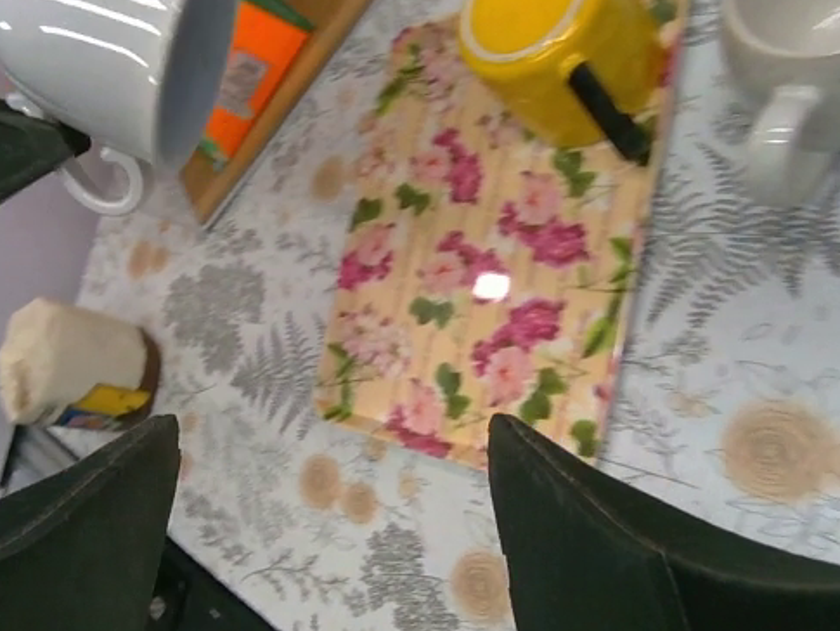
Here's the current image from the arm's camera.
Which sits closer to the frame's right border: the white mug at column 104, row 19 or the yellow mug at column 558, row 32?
the yellow mug

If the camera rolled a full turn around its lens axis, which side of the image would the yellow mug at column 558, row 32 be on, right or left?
right

